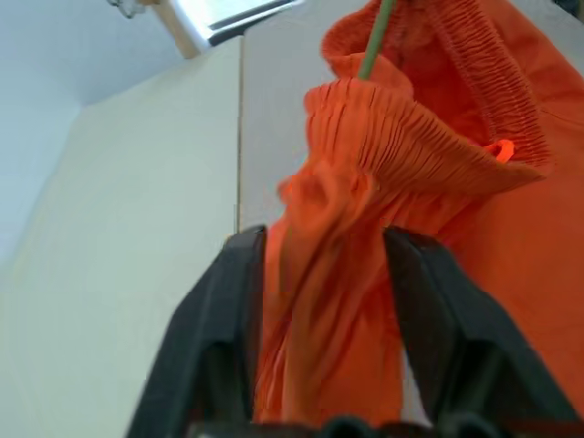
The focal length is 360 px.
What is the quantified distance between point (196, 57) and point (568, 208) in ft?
2.200

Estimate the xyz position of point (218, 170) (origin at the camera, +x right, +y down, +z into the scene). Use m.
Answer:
(-0.091, -0.063, 0.454)

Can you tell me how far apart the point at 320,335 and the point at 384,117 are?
2.52 inches

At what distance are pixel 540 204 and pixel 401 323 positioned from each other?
0.210 m

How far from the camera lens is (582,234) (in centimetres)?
22.3

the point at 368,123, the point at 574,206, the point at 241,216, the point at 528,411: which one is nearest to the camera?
the point at 528,411

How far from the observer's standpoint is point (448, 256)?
0.252 ft

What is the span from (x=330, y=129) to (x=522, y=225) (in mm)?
196

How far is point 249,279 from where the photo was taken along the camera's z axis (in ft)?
0.236

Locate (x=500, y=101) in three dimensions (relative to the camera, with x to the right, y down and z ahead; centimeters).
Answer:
(7.9, -4.5, 13.4)

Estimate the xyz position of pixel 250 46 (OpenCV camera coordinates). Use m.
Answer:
(-0.071, -0.304, 0.625)

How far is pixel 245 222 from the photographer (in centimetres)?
38.0

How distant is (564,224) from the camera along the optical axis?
229 mm

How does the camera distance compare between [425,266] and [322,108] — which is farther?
[322,108]

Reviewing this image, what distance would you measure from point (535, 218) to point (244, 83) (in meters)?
0.448

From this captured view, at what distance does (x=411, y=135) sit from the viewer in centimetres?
10.0

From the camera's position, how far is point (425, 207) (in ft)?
0.402

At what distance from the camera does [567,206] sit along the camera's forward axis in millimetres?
234

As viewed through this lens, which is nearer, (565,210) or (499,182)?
(499,182)

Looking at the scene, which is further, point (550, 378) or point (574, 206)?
point (574, 206)

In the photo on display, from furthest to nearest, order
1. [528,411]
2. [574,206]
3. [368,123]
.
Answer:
[574,206] > [368,123] > [528,411]

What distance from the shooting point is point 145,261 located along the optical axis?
0.412m
